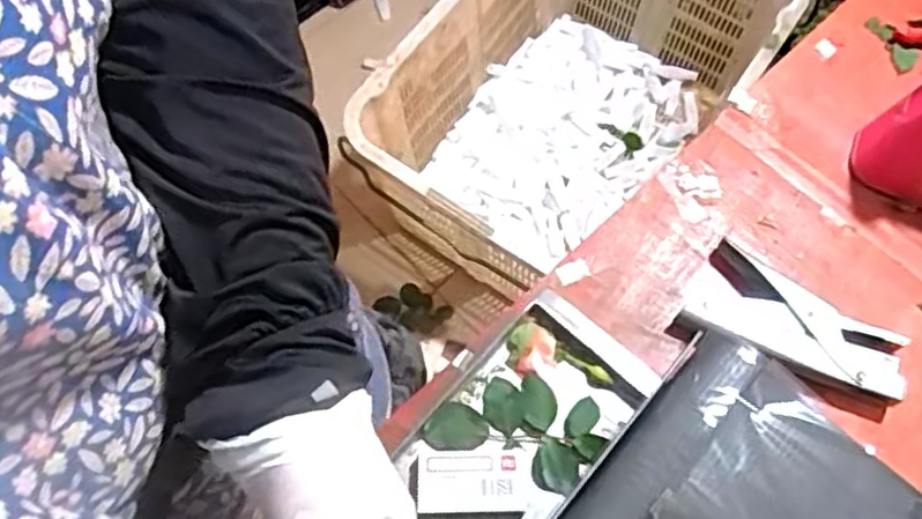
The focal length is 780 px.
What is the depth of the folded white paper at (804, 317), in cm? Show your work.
Opposite edges: (685, 290), (906, 385)
True span ~ 17.1 cm
Span in pixels = sqrt((906 - 685)**2 + (385 - 290)**2) = 241 px
Distance from the camera = focal length * true span / span in pixels = 780 * 17.1 / 241 = 55.3 cm
